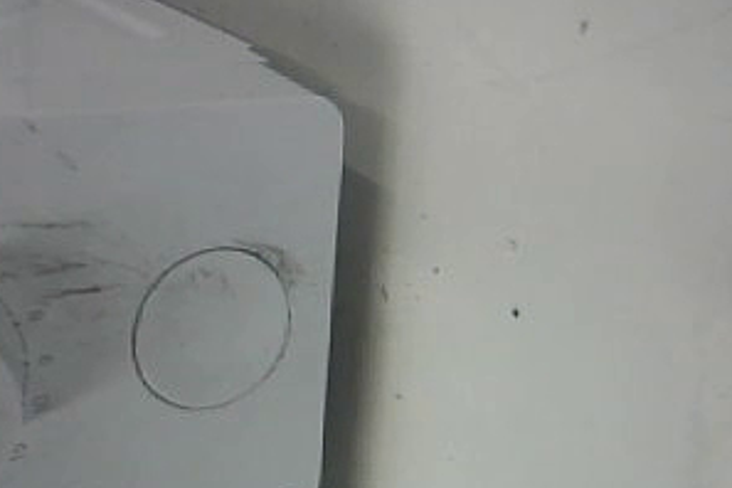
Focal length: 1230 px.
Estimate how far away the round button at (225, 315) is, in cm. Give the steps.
Real size ≈ 3.5 cm
Opposite edges: (150, 391), (272, 269)
Size in the image = √((272 − 150)² + (391 − 269)²) = 173 px
Distance from the camera = focal length × real size ÷ size in the image = 1230 × 3.5 ÷ 173 = 24.9 cm
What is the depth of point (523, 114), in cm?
22.8
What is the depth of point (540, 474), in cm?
24.3
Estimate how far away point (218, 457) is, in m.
0.27
